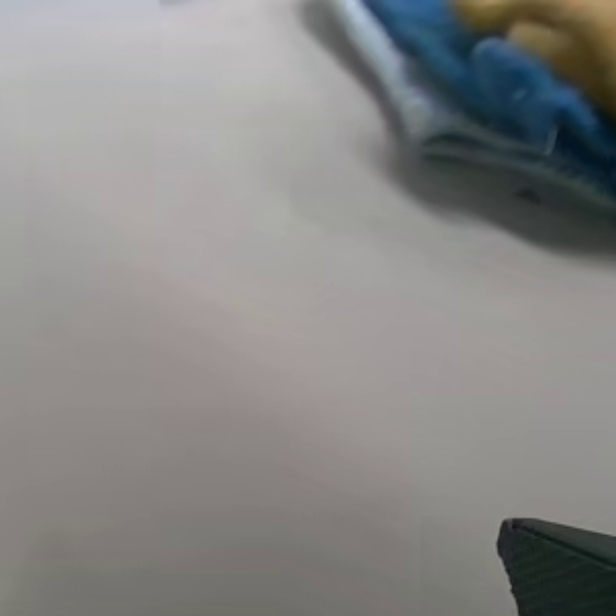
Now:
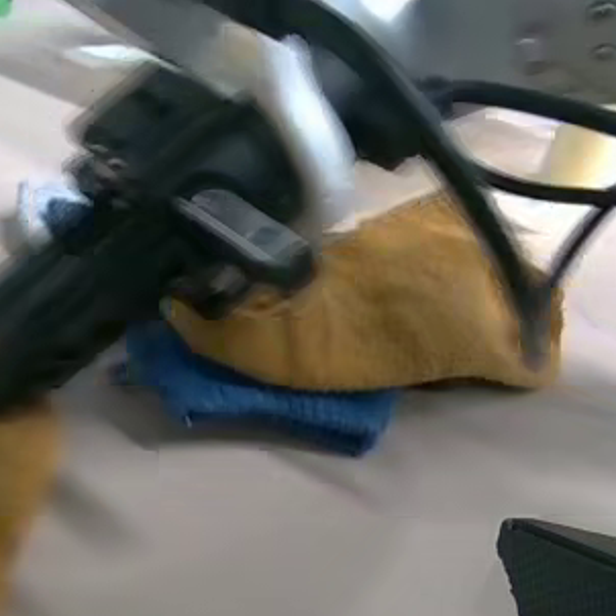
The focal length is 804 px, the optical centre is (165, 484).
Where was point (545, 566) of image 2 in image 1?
on the gripper
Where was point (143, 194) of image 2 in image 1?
out of view
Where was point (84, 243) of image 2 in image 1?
out of view
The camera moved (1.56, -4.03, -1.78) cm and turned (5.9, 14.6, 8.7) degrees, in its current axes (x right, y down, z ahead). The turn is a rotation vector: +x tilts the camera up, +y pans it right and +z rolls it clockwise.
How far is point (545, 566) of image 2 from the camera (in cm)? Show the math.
Match in image 1: it moves with the camera, so can't triangulate
Estimated depth ≈ 9.4 cm
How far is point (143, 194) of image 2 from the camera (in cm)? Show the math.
Match in image 1: out of view, so can't triangulate
Estimated depth ≈ 19.5 cm
